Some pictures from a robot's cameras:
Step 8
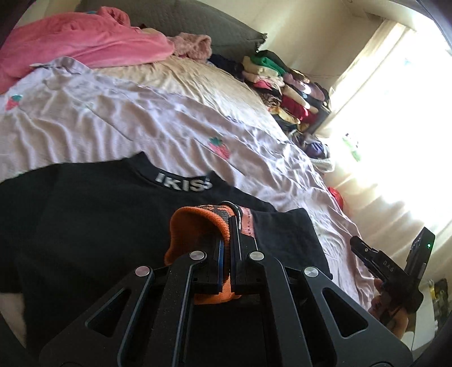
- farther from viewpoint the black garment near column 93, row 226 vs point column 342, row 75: Point column 342, row 75
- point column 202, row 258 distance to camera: 0.076m
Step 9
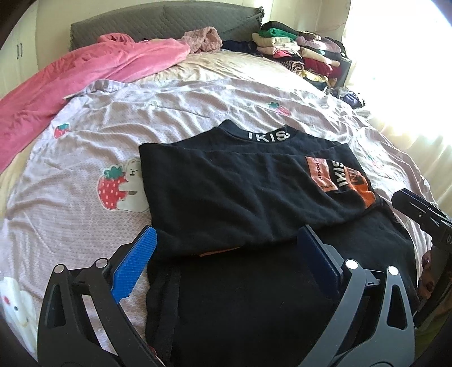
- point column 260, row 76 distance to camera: 0.719m
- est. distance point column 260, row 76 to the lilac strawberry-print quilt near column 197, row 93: 0.519m
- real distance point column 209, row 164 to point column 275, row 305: 0.170m
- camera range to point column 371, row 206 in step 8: 1.146m
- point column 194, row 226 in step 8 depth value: 0.115m
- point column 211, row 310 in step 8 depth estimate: 0.157m
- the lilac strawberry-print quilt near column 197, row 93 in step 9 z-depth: 0.363m
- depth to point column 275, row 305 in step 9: 0.119m
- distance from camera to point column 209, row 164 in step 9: 0.211m
